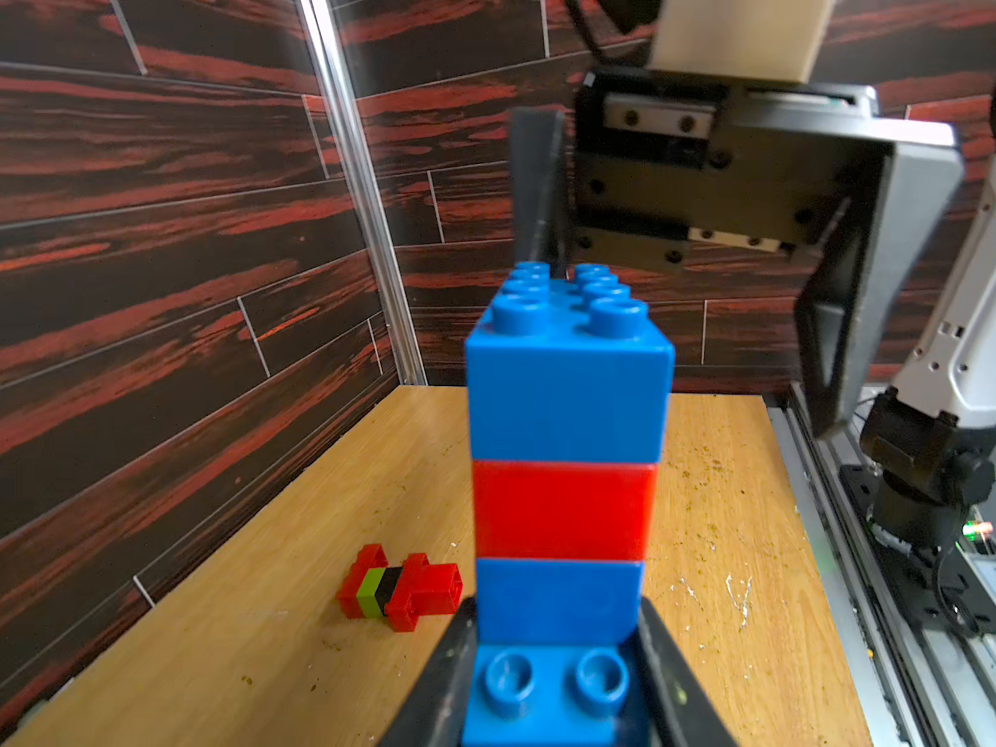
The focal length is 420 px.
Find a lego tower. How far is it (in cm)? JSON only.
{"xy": [568, 351], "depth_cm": 6.4}
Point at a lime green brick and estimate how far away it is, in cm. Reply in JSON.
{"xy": [373, 577], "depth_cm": 43.1}
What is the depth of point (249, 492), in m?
0.571
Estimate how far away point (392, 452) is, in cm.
67.3
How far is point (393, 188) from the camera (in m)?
0.729
